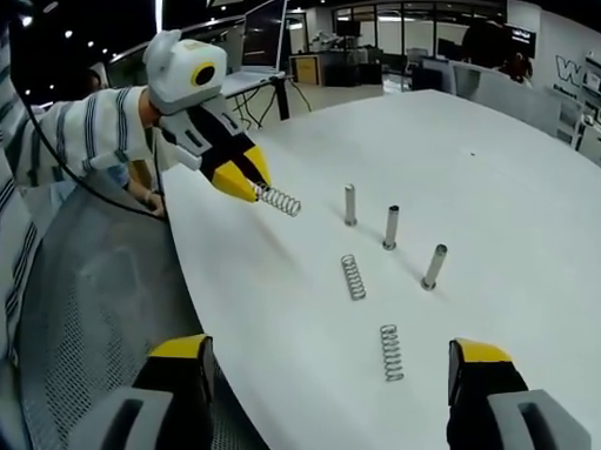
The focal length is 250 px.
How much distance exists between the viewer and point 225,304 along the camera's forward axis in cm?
26.1

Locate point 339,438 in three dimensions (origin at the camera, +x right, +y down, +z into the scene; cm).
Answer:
(2.6, 17.1, 14.2)

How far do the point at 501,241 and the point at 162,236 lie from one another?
1.695ft

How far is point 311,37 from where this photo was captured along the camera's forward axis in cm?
461.9

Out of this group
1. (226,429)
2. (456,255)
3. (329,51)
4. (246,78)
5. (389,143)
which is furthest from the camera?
(329,51)

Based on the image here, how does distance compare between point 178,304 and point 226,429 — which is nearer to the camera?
point 226,429

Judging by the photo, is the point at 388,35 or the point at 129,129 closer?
the point at 129,129

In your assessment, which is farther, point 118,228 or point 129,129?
point 118,228

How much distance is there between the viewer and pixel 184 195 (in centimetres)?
46.1

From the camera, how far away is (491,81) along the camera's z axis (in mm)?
795

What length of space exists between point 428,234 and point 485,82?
115.5cm

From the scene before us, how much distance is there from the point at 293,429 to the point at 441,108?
0.954m

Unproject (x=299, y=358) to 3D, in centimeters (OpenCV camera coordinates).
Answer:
(-0.3, 12.2, 20.4)

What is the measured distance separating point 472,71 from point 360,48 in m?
4.201

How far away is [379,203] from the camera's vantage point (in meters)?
0.352

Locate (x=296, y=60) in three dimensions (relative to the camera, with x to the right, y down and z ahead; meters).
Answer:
(-0.163, -3.447, 4.391)

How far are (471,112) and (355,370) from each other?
0.952 meters

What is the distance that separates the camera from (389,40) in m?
4.158

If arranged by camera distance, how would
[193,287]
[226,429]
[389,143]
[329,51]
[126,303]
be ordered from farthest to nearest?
1. [329,51]
2. [389,143]
3. [193,287]
4. [126,303]
5. [226,429]

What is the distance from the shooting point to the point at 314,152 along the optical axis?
510 millimetres

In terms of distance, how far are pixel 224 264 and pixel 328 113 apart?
23.48 inches

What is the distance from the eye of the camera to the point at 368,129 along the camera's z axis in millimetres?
577

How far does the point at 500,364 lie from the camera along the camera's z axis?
62 mm
